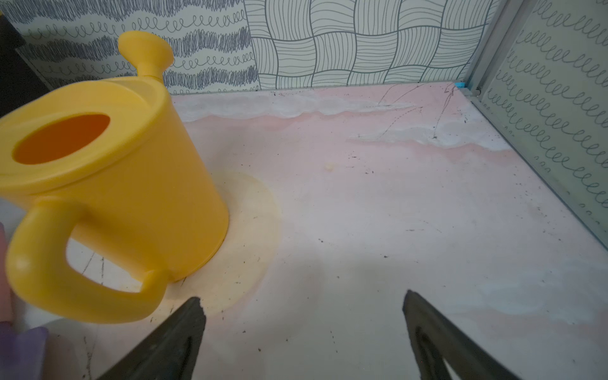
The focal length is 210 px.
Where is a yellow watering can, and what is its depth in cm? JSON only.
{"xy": [104, 173], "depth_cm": 10.0}
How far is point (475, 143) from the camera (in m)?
0.263
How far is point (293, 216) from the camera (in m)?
0.212
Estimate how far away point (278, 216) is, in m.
0.213
